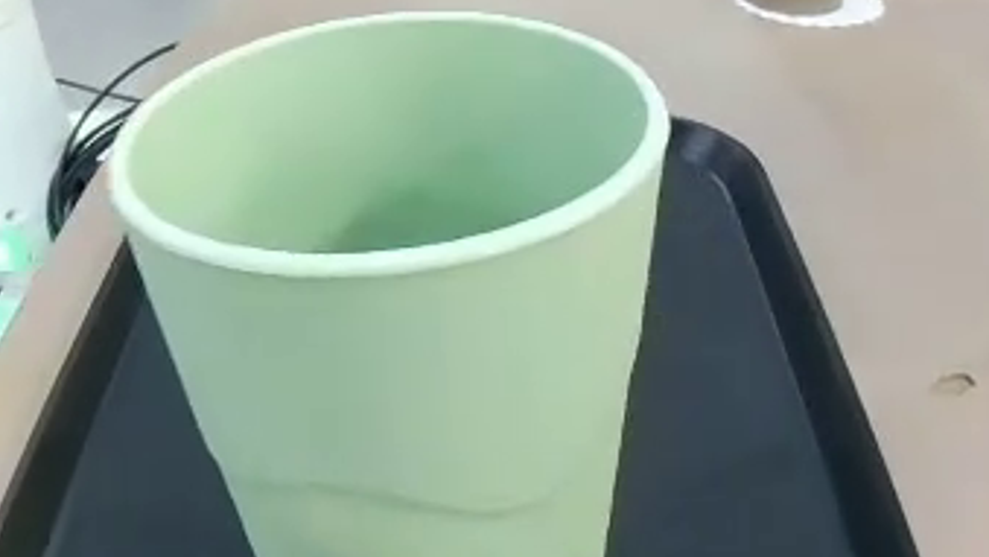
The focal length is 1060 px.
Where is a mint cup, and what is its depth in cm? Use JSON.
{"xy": [389, 217], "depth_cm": 21.2}
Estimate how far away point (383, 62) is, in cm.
19.5
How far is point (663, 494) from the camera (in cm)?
30.9
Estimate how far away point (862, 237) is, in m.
0.410
